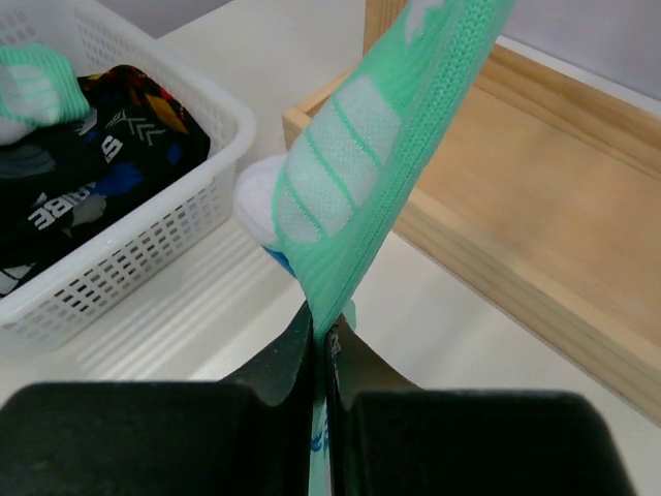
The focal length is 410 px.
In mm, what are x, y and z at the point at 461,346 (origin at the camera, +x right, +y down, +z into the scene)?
(100, 73, 308)

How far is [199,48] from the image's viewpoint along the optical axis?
52.8 centimetres

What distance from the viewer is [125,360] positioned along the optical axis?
1.012 feet

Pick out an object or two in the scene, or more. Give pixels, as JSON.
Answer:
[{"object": "teal fabric", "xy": [384, 176]}]

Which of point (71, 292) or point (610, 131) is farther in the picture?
point (610, 131)

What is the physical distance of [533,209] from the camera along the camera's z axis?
1.219 ft

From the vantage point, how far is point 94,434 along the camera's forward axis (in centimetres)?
3.2

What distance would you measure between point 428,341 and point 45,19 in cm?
49.8

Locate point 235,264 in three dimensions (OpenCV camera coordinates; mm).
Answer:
(-82, 11, 352)

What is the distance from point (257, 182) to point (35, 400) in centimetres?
12.9

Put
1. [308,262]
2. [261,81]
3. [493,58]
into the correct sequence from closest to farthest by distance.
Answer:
[308,262] < [493,58] < [261,81]

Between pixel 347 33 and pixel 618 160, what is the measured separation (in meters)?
0.361

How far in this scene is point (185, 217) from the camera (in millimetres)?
309

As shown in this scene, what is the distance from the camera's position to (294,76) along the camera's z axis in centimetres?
49.1

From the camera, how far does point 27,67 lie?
1.084 ft

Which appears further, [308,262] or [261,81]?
[261,81]

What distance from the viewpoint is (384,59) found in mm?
110

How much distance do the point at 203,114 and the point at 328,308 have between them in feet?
0.905
